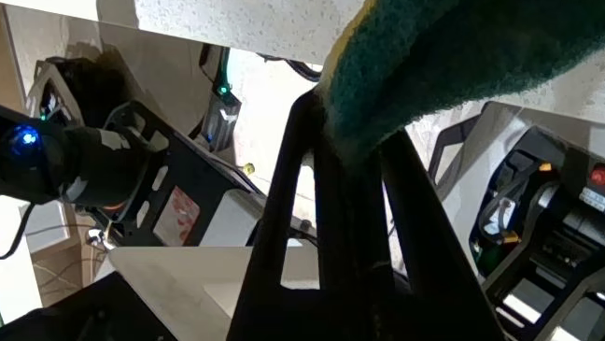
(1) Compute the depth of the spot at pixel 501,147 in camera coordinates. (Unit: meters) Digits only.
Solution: 1.063
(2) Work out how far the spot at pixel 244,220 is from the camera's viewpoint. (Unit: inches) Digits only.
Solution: 23.0
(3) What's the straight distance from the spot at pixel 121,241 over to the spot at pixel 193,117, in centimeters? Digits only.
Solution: 144.1
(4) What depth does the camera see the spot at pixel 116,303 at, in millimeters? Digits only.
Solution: 327
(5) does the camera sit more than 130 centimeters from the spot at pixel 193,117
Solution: yes
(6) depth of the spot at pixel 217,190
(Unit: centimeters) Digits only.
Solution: 61.2
